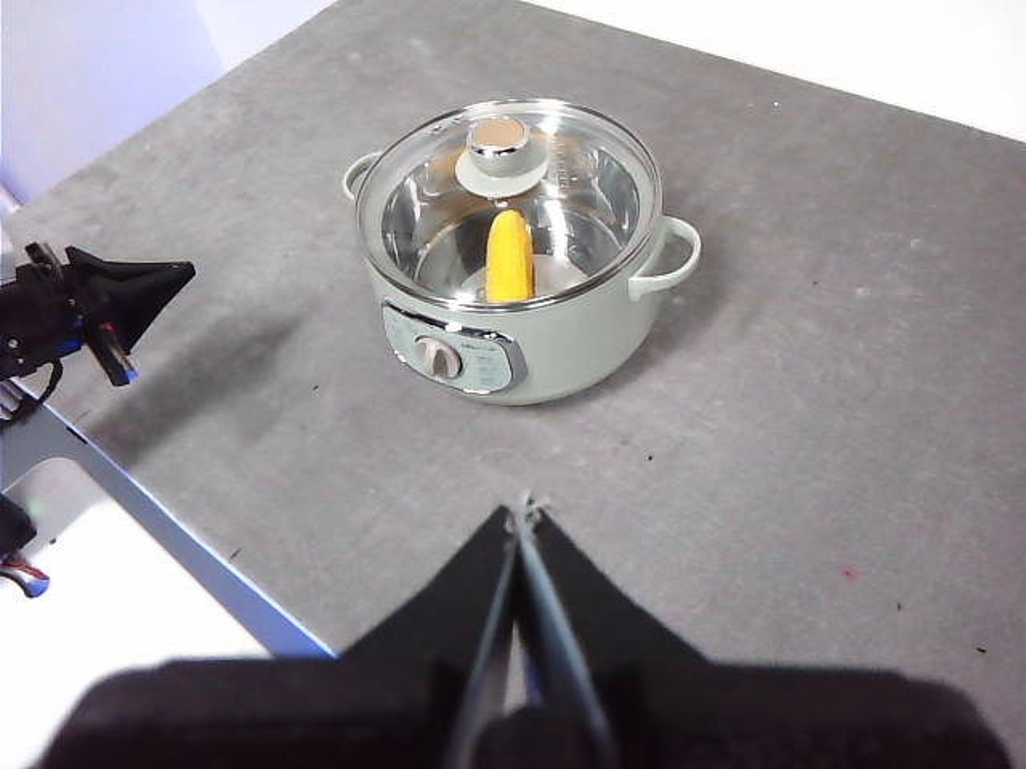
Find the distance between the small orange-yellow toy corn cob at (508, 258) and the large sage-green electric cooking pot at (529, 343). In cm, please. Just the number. 11.1
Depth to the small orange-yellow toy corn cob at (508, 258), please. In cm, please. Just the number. 59.8
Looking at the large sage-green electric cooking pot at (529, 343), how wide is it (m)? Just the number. 0.240
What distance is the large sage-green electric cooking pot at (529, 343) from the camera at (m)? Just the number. 0.517
